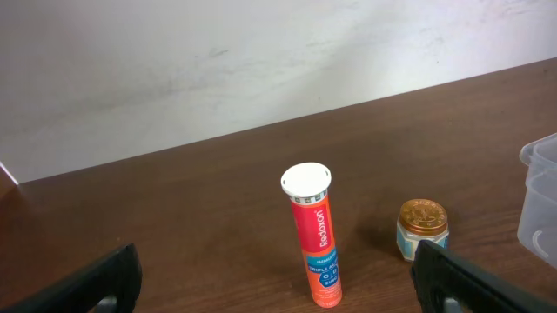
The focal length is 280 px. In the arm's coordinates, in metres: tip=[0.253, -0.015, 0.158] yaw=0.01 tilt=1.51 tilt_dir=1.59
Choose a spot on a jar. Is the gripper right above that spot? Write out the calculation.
Jar: at (423, 228)
Spot straight below the gripper: below the image
Offset right in the image ≈ 0.101 m
Offset up in the image ≈ 0.111 m
Image right, in the arm's axes = (cos(yaw), sin(yaw)) = (cos(0.01), sin(0.01)) = (1.000, 0.010)
Image up, in the arm's axes = (-sin(yaw), cos(yaw)) = (-0.010, 1.000)
Move = offset right × image right + offset up × image up = 0.101 × (1.000, 0.010) + 0.111 × (-0.010, 1.000) = (0.100, 0.112) m
Target = tip + move = (0.253, -0.015) + (0.100, 0.112) = (0.353, 0.097) m
Length of the move = √(0.100² + 0.112²) = 0.150 m
Lined up (within 0.02 m)? 0.150 ≥ 0.02, so no
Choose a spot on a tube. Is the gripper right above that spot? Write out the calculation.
Tube: at (315, 239)
Spot straight below the gripper: below the image
Offset right in the image ≈ 0.011 m
Offset up in the image ≈ 0.077 m
Image right, in the arm's axes = (cos(yaw), sin(yaw)) = (cos(0.01), sin(0.01)) = (1.000, 0.010)
Image up, in the arm's axes = (-sin(yaw), cos(yaw)) = (-0.010, 1.000)
Move = offset right × image right + offset up × image up = 0.011 × (1.000, 0.010) + 0.077 × (-0.010, 1.000) = (0.010, 0.077) m
Target = tip + move = (0.253, -0.015) + (0.010, 0.077) = (0.263, 0.062) m
Length of the move = √(0.010² + 0.077²) = 0.078 m
Lined up (within 0.02 m)? 0.078 ≥ 0.02, so no
